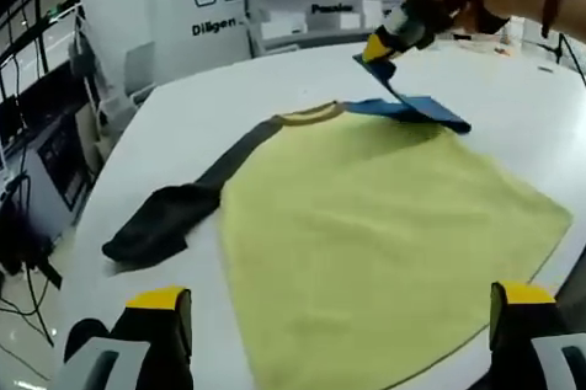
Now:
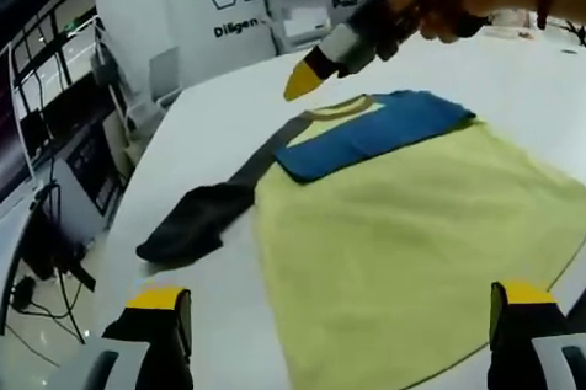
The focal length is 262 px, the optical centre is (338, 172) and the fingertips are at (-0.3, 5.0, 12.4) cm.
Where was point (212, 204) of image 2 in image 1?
[178, 205]
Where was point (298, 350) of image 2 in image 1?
[263, 354]
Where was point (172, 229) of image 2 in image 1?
[138, 228]
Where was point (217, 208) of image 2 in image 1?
[183, 209]
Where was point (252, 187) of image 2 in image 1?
[219, 189]
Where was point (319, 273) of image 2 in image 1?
[284, 277]
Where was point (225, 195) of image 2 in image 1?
[191, 196]
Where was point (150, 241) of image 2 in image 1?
[116, 240]
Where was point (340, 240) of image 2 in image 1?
[306, 245]
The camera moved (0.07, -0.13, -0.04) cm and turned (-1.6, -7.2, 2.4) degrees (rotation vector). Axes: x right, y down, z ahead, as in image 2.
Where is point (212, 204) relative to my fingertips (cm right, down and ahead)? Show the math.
In image 1: (178, 205)
Lens distortion: too large to triangulate
Depth by eye ≈ 28.2 cm
Right of the camera ≈ -14.9 cm
Down from the camera ≈ 3.8 cm
Offset = (right, down, depth) − fingertips = (-14.9, 3.8, 28.2) − (-0.3, 5.0, 12.4) = (-14.6, -1.2, 15.8) cm
If I closed now, would that point be between the fingertips? no
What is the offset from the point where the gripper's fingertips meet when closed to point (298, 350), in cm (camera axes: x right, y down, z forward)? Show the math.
In image 1: (263, 354)
Lens distortion: too large to triangulate
Depth by eye ≈ 16.0 cm
Right of the camera ≈ -3.0 cm
Down from the camera ≈ 13.2 cm
Offset = (right, down, depth) − fingertips = (-3.0, 13.2, 16.0) − (-0.3, 5.0, 12.4) = (-2.7, 8.2, 3.6) cm
If I closed now, would that point be between the fingertips? no
